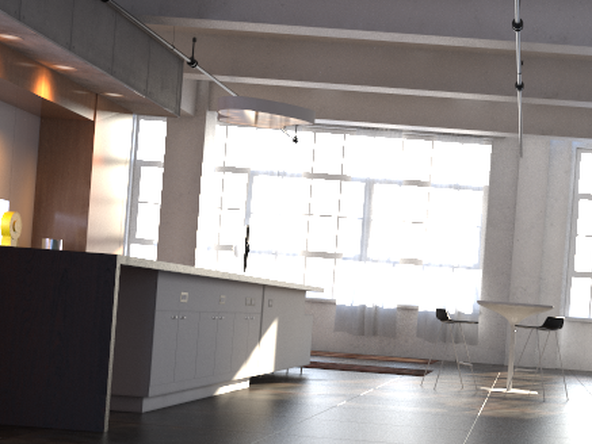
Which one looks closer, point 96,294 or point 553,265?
point 96,294

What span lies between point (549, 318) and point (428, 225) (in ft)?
28.3

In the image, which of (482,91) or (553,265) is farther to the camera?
(553,265)

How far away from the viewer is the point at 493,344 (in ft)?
64.9

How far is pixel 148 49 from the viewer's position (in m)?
12.6

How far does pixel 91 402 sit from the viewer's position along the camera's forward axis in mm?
6686

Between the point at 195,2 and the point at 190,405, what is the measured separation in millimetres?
5034

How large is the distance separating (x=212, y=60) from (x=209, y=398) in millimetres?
6820

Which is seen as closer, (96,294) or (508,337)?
(96,294)

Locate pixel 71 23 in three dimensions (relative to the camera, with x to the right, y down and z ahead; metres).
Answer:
(-1.83, -1.63, 10.61)

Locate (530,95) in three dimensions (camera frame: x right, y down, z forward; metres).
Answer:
(2.82, -1.55, 14.44)

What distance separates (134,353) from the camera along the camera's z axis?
7817 millimetres

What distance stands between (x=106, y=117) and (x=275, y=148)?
7975mm

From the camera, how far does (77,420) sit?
6691 mm

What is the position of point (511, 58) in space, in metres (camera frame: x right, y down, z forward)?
(2.59, -1.99, 14.52)

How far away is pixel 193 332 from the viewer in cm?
869

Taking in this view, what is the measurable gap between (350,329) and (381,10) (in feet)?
29.3

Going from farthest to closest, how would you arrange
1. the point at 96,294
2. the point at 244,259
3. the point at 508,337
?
the point at 508,337 > the point at 244,259 > the point at 96,294

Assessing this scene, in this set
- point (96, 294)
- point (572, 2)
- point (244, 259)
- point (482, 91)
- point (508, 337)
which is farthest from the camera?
point (508, 337)

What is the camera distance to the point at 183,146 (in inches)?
711

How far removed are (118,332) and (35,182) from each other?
5.19 m

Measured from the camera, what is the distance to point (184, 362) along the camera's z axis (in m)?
8.53

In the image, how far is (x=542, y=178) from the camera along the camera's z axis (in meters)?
19.7
